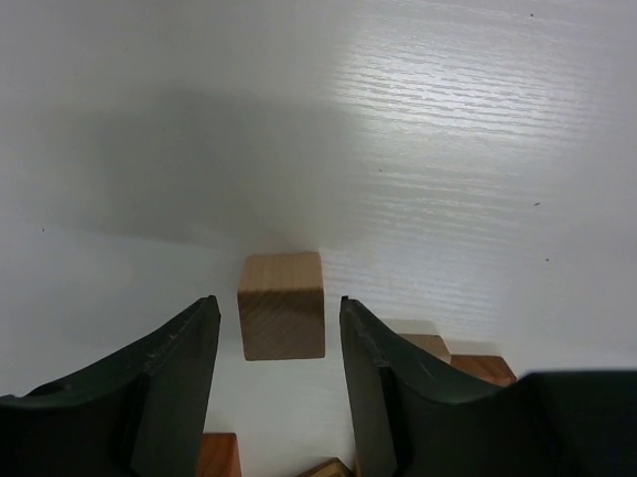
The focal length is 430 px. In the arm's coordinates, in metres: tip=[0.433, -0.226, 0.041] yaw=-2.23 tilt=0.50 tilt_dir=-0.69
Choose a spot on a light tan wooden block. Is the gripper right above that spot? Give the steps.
Light tan wooden block: at (281, 288)
Spot straight below the gripper: (276, 306)
Gap right in the image ≈ 0.002 m
Gap up in the image ≈ 0.007 m
Image right, in the arm's axes = (cos(yaw), sin(yaw)) = (cos(-2.23), sin(-2.23)) = (-0.612, -0.790)
Image up, in the arm's axes = (-sin(yaw), cos(yaw)) = (0.790, -0.612)
Move = gap right * image right + gap up * image up = 0.002 * (-0.612, -0.790) + 0.007 * (0.790, -0.612) = (0.004, -0.006) m
Target = tip + move = (0.433, -0.226) + (0.004, -0.006) = (0.437, -0.232) m
Length of the move = sqrt(0.004^2 + (-0.006)^2) = 0.007 m
Lined up (within 0.02 m)? 0.007 < 0.02, so yes
